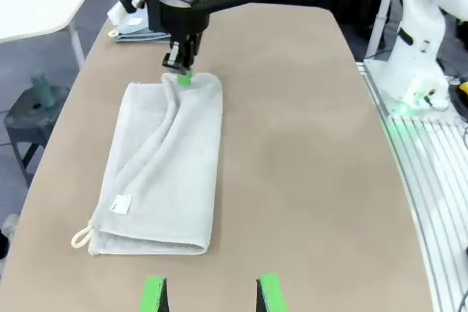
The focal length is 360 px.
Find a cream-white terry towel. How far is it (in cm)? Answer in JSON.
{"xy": [164, 168], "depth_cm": 55.3}
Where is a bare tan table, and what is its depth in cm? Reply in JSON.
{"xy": [313, 203], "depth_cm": 51.0}
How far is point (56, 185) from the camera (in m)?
0.540
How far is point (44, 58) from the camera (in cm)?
230.2
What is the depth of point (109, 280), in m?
0.448
